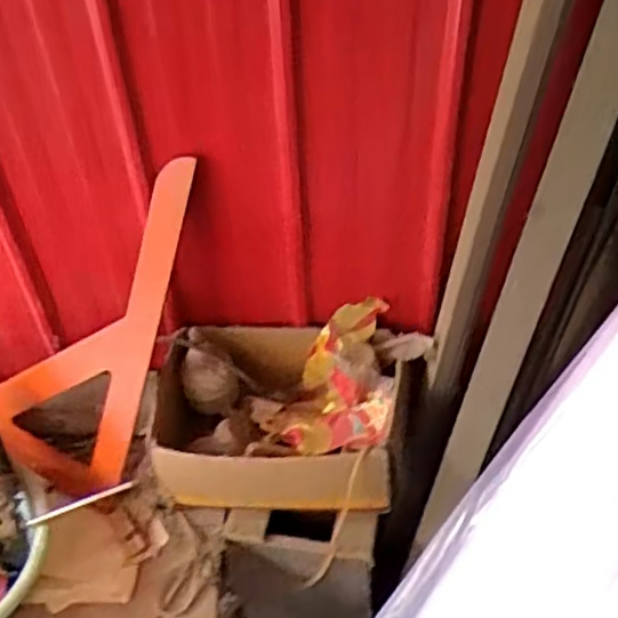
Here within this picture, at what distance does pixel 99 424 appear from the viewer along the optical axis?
4.148 ft

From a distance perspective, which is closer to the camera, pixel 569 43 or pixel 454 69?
pixel 569 43

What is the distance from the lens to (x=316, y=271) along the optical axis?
142.8 centimetres

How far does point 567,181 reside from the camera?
2.904 feet

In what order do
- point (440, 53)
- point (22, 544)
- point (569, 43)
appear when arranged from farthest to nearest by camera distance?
point (22, 544) > point (440, 53) > point (569, 43)

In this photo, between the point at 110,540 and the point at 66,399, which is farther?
the point at 66,399

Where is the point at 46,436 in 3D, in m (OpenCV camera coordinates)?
(-0.483, 0.236, 1.377)

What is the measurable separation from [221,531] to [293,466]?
209 mm

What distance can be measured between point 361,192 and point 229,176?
24.1 centimetres

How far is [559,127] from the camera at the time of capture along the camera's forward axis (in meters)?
0.88

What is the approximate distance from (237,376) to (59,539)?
39.3 cm

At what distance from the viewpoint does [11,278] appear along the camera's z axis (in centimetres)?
125.9

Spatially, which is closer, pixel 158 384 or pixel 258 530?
pixel 258 530

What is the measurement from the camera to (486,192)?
1013 mm

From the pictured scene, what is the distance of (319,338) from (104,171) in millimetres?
435

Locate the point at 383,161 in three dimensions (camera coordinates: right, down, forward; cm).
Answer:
(12.5, -24.6, 124.0)

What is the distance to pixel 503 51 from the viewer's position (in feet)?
3.09

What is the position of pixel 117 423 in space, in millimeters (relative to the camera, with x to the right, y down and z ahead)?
(-324, 194, 1261)

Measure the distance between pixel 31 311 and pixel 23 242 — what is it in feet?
0.40

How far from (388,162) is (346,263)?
25.0cm

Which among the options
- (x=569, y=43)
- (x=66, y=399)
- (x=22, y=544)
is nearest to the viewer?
(x=569, y=43)

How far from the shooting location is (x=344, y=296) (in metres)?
1.48
